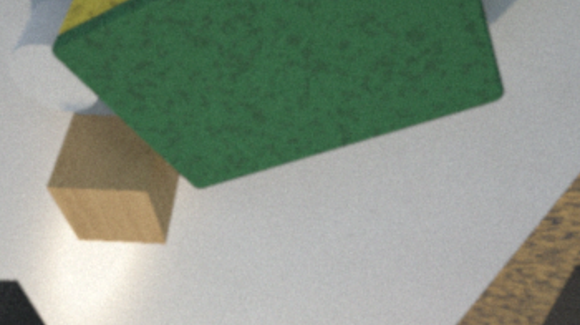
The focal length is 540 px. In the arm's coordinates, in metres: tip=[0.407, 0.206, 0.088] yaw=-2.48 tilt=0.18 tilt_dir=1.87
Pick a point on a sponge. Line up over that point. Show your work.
Sponge: pixel (282, 40)
Going straight down, the gripper lands at: (306, 74)
Gap right in the picture ≈ -0.006 m
Gap up in the picture ≈ 0.011 m
Picture right, in the arm's axes = (cos(yaw), sin(yaw)) = (cos(-2.48), sin(-2.48)) = (-0.789, -0.614)
Picture up, in the arm's axes = (-sin(yaw), cos(yaw)) = (0.614, -0.789)
Move = gap right × picture right + gap up × picture up = -0.006 × (-0.789, -0.614) + 0.011 × (0.614, -0.789) = (0.011, -0.005) m
Goal = tip + move = (0.407, 0.206) + (0.011, -0.005) = (0.418, 0.201) m
Distance to move = √(0.011² + (-0.005)²) = 0.012 m
Already lined up (within 0.02 m)? 0.012 < 0.02, so yes
